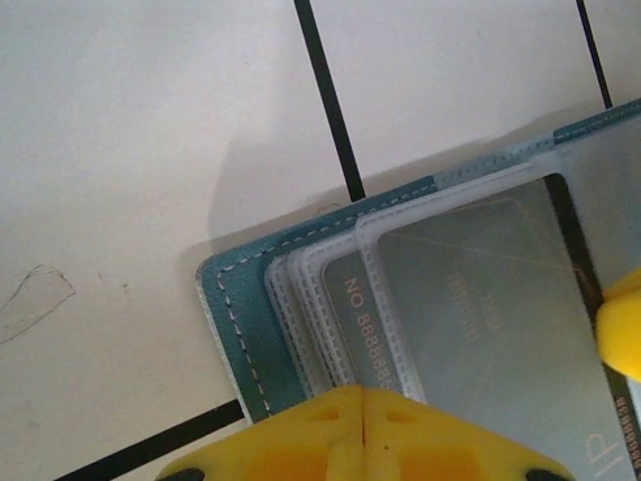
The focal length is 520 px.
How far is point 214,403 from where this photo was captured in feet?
0.314

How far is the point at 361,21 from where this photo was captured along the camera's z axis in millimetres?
118

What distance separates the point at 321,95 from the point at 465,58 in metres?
0.046

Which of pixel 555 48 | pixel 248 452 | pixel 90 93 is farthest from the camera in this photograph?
pixel 555 48

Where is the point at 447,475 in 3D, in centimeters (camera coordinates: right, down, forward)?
(1.8, 3.3, 7.3)

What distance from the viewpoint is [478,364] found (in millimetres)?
108

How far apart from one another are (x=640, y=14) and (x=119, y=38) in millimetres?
172

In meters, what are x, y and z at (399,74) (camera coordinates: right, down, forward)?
(0.019, -0.039, 0.121)

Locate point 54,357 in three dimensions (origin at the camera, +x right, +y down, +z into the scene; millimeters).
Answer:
(-43, 19, 85)

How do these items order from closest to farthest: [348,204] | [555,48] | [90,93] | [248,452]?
[248,452]
[90,93]
[348,204]
[555,48]

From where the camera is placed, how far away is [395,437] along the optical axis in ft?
0.239

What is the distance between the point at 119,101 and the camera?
93 mm

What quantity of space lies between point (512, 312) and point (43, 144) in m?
0.097

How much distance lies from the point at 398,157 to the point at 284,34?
37mm

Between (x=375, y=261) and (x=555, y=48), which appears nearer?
(x=375, y=261)

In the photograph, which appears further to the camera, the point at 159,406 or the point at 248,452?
the point at 159,406

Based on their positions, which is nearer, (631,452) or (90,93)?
(90,93)

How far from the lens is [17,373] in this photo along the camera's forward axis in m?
0.083

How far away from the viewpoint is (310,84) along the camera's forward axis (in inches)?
4.34

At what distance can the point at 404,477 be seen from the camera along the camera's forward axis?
0.234 feet

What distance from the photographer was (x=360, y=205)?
10.5cm

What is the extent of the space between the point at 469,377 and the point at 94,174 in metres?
0.082
